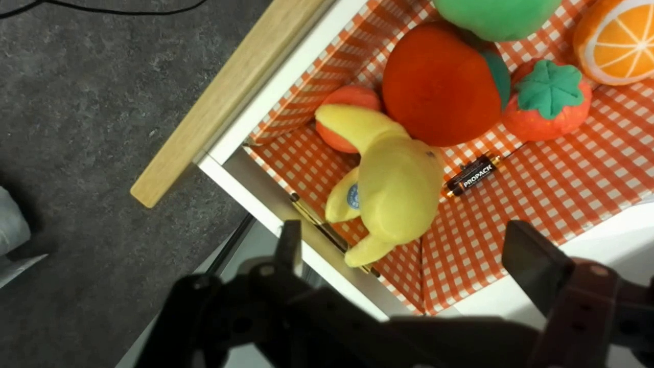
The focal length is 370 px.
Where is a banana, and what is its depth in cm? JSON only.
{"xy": [398, 189], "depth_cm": 20.2}
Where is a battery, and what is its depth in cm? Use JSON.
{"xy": [472, 174], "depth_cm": 31.1}
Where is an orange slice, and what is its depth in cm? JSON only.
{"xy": [621, 43], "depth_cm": 22.9}
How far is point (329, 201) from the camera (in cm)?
25.3
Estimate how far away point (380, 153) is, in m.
0.220
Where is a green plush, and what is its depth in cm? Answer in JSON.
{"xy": [500, 15], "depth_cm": 18.8}
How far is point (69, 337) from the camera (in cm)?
178.3
